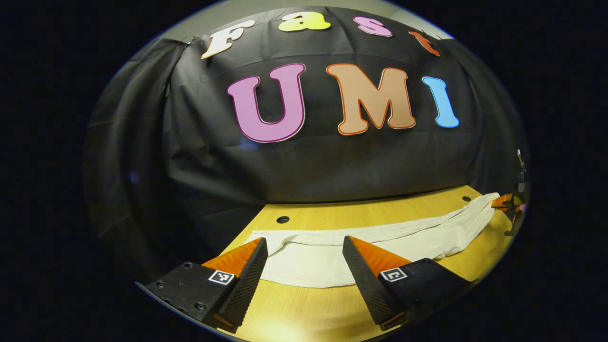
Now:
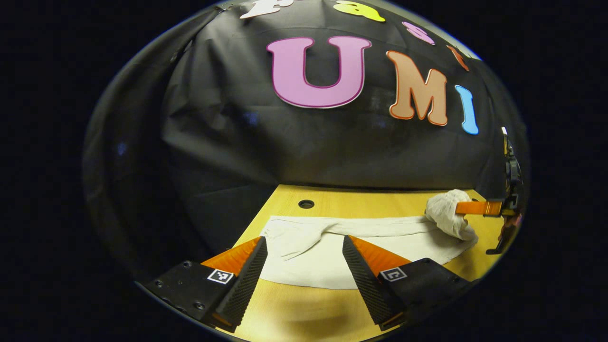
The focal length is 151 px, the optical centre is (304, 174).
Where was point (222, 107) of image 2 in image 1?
[207, 148]
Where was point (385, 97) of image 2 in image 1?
[333, 116]
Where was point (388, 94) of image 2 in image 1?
[335, 112]
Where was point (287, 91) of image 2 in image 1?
[250, 131]
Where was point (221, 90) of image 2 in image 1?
[203, 135]
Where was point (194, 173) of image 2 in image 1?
[198, 201]
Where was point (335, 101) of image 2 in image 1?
[286, 134]
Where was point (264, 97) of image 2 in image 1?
[235, 138]
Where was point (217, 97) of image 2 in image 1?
[202, 140]
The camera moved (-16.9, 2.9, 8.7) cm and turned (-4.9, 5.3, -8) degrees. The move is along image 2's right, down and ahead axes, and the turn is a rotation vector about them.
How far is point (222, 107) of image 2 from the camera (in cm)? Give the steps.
In image 1: (207, 148)
Lens distortion: too large to triangulate
Estimated depth ≈ 42.5 cm
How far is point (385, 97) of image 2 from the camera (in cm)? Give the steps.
In image 1: (333, 116)
Lens distortion: too large to triangulate
Estimated depth ≈ 37.5 cm
